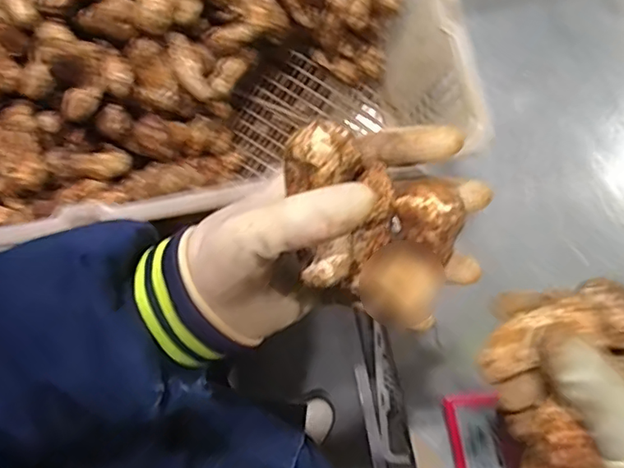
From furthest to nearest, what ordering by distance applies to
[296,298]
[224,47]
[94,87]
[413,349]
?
[413,349], [224,47], [94,87], [296,298]

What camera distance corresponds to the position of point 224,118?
1.758 feet

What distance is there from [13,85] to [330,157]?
37.7 centimetres

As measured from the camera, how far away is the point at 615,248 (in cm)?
62.8

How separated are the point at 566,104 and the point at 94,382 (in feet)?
1.89

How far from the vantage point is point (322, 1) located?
50.4cm

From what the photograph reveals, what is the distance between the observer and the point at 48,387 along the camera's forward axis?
26.3 cm

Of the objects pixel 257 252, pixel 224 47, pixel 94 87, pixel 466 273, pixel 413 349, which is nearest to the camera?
pixel 257 252

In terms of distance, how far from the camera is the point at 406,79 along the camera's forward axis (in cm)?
53.7

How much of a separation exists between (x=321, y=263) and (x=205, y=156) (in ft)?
1.07

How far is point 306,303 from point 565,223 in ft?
1.47

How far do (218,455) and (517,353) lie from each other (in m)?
0.25

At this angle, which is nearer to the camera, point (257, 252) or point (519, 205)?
point (257, 252)

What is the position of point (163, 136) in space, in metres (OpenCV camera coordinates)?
(-0.134, -0.088, 0.468)

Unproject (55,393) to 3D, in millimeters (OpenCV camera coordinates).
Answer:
(-125, 76, 265)

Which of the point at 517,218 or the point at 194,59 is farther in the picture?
the point at 517,218

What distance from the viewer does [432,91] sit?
492mm

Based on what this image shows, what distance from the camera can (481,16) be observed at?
0.61m

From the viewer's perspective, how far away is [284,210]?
236 mm

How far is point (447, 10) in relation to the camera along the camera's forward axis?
438 millimetres

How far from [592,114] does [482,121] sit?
27.5cm

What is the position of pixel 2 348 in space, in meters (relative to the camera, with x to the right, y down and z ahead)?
(-0.147, 0.053, 0.255)
